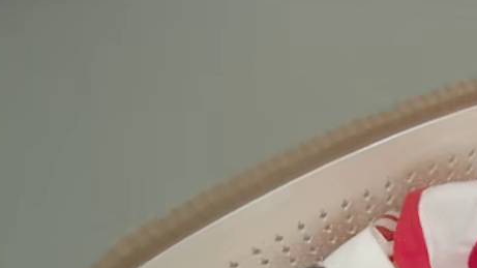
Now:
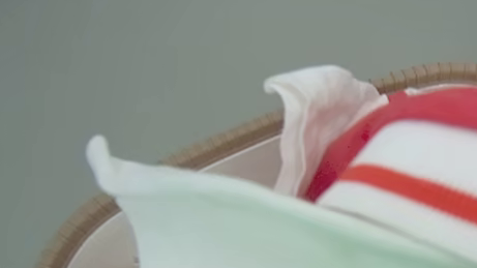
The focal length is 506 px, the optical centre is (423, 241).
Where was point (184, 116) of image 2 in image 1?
[213, 136]
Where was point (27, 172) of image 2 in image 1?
[45, 203]
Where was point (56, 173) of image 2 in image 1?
[76, 203]
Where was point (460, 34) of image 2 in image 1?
out of view
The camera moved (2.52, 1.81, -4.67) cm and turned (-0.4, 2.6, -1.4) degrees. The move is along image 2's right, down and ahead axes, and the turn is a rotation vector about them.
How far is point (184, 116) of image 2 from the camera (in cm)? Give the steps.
Same point in image 1: (213, 136)
Lens distortion: small
Corrected for the turn = (213, 136) rotated by (0.4, -2.6, 1.4) degrees = (188, 125)
Shift in y = 125 - 116 = 9 px, too small to triangulate
Depth by eye ≈ 42.3 cm
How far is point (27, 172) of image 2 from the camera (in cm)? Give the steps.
Same point in image 1: (45, 203)
Lens distortion: too large to triangulate
Depth by eye ≈ 39.3 cm
